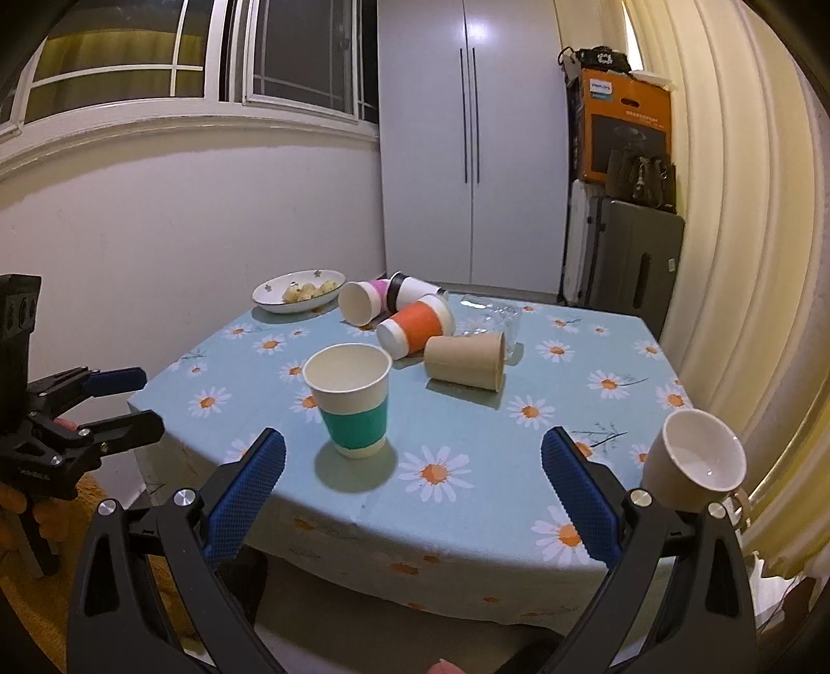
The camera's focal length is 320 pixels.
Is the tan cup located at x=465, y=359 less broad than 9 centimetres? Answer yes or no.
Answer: yes
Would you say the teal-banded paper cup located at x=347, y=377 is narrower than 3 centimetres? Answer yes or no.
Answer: no
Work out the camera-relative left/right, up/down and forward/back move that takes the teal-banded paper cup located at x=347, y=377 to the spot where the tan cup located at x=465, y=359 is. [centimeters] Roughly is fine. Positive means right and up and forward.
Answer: [12, 2, 5]
